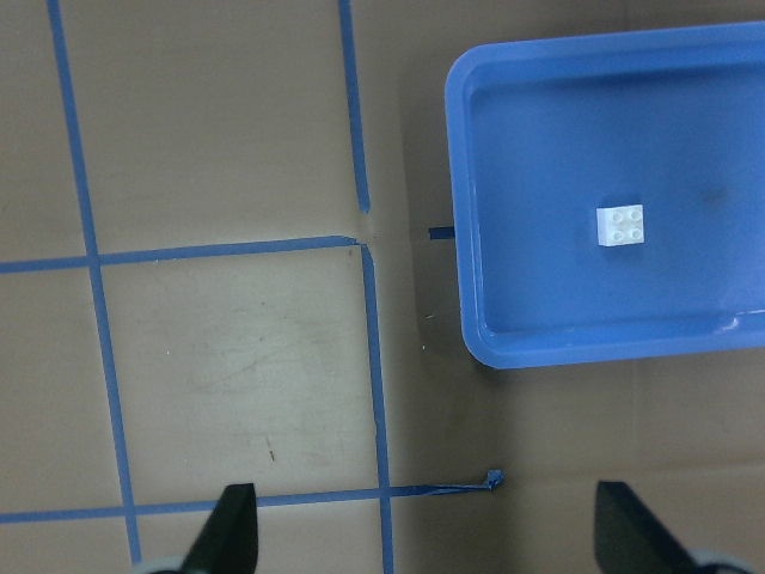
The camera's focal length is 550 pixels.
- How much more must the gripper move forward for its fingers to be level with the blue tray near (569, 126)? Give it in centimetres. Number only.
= 34.0
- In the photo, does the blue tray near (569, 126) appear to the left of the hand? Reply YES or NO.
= NO
